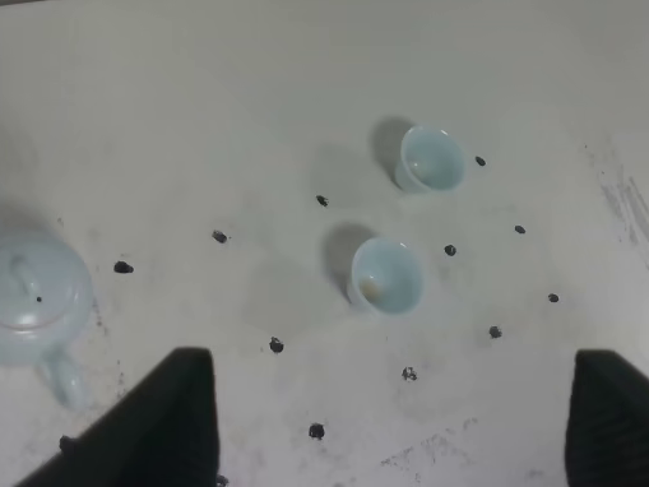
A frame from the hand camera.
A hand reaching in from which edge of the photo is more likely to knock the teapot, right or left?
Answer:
left
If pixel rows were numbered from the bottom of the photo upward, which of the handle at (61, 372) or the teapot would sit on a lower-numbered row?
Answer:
the handle
